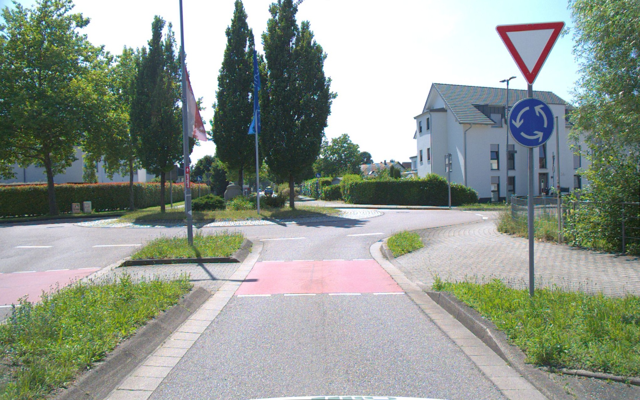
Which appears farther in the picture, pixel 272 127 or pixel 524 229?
pixel 272 127

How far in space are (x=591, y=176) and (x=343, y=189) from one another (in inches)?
1631

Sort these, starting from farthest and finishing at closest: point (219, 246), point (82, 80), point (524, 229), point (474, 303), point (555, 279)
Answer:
point (82, 80)
point (524, 229)
point (219, 246)
point (555, 279)
point (474, 303)

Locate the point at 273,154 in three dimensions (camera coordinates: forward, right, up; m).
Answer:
(28.05, -2.71, 2.09)

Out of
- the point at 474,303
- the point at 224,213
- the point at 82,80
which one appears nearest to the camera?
the point at 474,303

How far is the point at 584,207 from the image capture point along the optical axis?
11.7m

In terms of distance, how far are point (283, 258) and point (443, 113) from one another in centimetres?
4147

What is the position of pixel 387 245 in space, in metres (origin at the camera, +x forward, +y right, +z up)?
(14.31, 1.66, -1.24)

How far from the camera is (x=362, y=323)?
645 centimetres

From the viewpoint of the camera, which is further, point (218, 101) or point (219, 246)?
point (218, 101)

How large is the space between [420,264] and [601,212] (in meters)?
4.05

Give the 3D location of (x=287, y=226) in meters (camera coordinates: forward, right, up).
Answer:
(21.51, -1.49, -1.14)

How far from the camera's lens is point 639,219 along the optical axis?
11140 millimetres

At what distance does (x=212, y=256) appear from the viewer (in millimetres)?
12530

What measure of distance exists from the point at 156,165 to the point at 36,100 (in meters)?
13.9

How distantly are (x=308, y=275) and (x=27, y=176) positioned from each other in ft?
186

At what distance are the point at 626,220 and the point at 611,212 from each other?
40cm

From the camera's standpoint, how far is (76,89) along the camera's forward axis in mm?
34442

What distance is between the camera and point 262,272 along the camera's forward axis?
422 inches

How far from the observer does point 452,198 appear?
4349 cm

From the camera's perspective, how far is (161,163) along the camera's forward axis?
28119 mm

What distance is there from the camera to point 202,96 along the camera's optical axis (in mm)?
28852

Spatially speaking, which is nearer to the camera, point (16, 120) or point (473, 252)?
point (473, 252)
